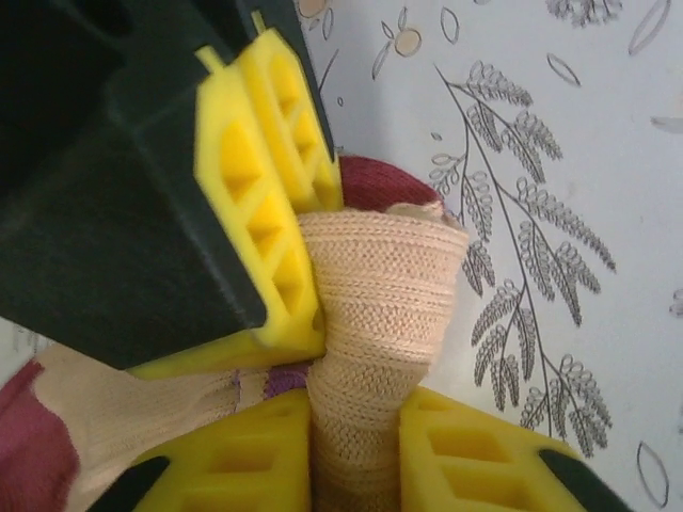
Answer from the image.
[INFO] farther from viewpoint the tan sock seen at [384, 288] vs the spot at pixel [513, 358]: the spot at pixel [513, 358]
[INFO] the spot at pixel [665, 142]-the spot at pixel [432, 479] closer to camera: the spot at pixel [432, 479]
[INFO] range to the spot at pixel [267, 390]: 109 mm
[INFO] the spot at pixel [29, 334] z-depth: 188 mm
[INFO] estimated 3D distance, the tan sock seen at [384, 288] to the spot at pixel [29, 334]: 192 mm
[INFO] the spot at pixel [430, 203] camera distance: 88 mm
